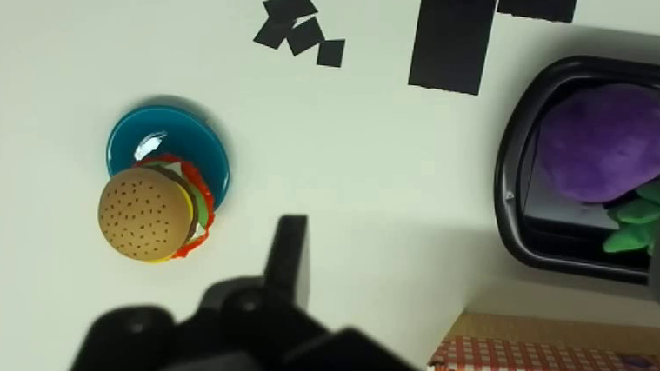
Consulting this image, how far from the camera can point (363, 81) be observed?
1.513 feet

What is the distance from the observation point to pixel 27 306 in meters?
0.587

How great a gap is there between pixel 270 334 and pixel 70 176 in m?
0.472

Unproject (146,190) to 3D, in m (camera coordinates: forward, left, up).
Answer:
(0.461, 0.130, -0.003)

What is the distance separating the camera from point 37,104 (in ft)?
1.689

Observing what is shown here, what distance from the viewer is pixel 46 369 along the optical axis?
1.995 feet

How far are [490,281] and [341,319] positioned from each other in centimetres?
12.6

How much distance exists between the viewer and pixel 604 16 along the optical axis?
0.416 metres

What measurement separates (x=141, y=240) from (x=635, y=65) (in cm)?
35.6

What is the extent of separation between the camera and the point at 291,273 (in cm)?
12.8

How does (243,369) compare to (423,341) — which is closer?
(243,369)

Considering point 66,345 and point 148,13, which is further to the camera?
point 66,345

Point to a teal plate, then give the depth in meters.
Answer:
(182, 131), 0.491 meters

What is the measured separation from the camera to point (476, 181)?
472 mm

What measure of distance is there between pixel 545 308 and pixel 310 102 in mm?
243

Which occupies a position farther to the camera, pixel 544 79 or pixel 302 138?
pixel 302 138

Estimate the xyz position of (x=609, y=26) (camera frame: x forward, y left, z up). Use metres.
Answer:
(0.417, -0.188, 0.107)

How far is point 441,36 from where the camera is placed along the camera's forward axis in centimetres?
44.0
